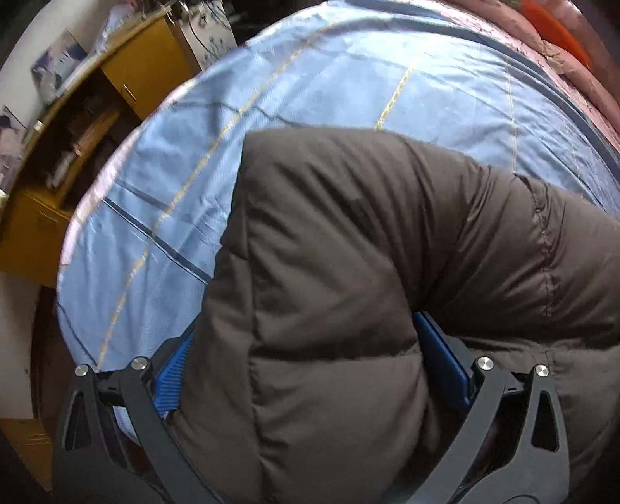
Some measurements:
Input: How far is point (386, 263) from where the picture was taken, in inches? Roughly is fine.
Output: ~3 inches.
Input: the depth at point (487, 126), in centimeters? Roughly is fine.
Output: ~19 centimeters.
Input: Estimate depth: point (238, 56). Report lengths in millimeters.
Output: ~259 millimeters.
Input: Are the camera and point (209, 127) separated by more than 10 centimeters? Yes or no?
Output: Yes.
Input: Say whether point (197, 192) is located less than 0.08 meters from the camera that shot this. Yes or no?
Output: No.
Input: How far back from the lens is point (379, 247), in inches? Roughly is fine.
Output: ~3 inches.
